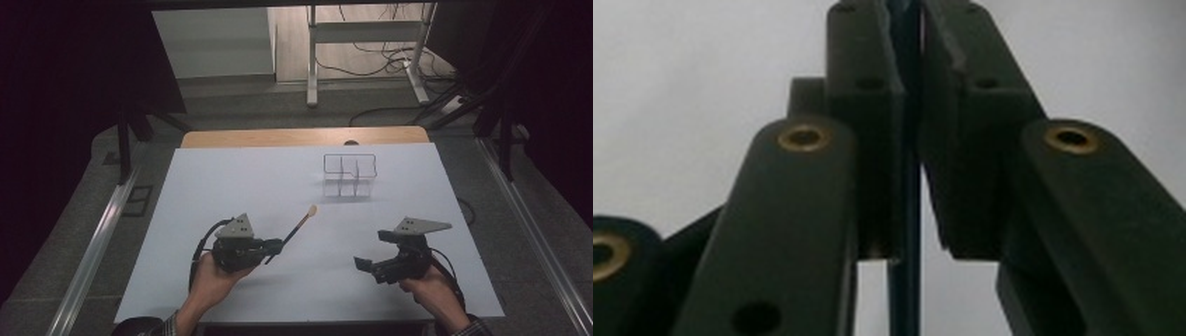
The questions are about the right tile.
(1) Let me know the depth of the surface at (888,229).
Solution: 3.3 inches or so.
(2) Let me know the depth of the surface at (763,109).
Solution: 8.2 inches or so.
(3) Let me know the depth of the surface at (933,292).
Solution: 7.5 inches or so.
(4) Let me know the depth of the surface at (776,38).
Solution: 8.8 inches or so.
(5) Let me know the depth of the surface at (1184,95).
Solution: 10.0 inches or so.
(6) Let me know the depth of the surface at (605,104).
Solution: 7.7 inches or so.
